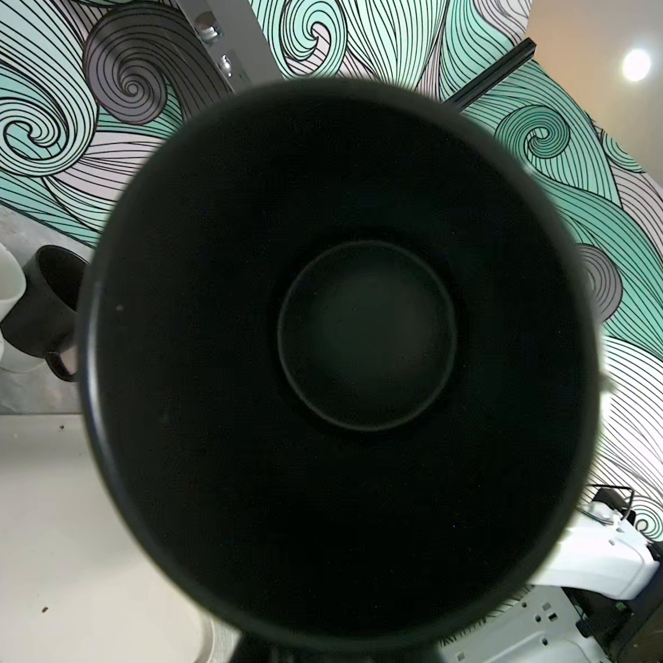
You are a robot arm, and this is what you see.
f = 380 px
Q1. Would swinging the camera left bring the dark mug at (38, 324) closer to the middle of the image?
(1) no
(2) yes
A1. (2) yes

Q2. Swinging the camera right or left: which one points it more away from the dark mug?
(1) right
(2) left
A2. (1) right

